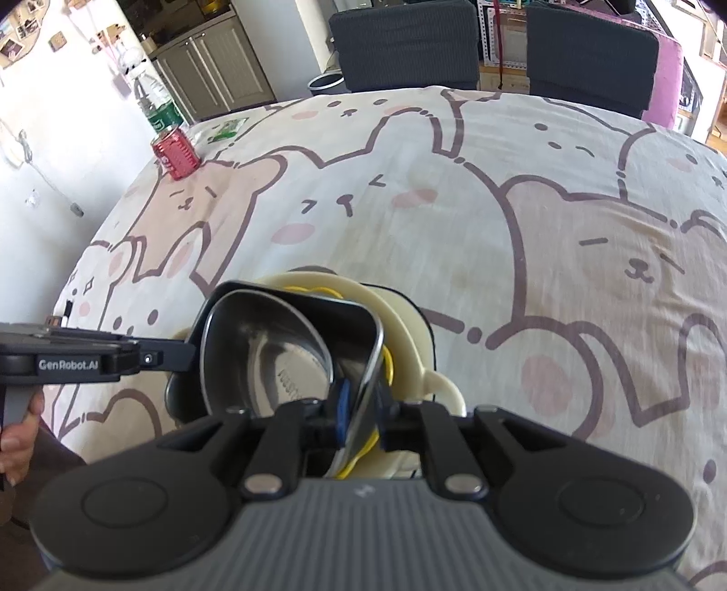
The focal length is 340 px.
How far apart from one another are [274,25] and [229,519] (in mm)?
2379

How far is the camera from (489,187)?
13.33 inches

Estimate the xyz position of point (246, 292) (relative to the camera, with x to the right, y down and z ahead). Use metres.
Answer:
(-0.070, -0.010, 0.195)

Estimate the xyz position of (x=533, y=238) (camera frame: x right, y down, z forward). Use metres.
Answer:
(0.165, -0.068, 0.294)

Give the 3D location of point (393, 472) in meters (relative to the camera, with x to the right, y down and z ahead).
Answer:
(0.016, 0.090, 0.170)

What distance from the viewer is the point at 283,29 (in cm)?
152.8

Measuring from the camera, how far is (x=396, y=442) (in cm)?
9.5

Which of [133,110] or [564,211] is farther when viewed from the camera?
[133,110]

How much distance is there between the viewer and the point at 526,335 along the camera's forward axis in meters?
0.252

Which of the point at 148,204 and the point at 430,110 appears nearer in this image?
the point at 430,110

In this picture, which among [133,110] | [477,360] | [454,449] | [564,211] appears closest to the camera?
[454,449]

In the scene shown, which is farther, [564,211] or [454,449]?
[564,211]

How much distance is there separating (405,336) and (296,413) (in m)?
0.129

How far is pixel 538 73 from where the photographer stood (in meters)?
0.682

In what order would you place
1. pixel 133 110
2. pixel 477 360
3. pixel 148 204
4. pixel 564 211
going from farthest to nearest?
pixel 133 110
pixel 148 204
pixel 564 211
pixel 477 360

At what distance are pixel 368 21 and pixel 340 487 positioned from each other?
3.148 feet

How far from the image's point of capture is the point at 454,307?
0.280 m

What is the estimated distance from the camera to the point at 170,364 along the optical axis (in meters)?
0.180

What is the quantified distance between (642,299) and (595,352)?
8.2 centimetres

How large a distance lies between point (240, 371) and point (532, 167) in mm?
374

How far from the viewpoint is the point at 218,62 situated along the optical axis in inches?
72.07

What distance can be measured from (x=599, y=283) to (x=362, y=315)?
0.234 m

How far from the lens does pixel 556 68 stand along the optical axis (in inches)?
25.03
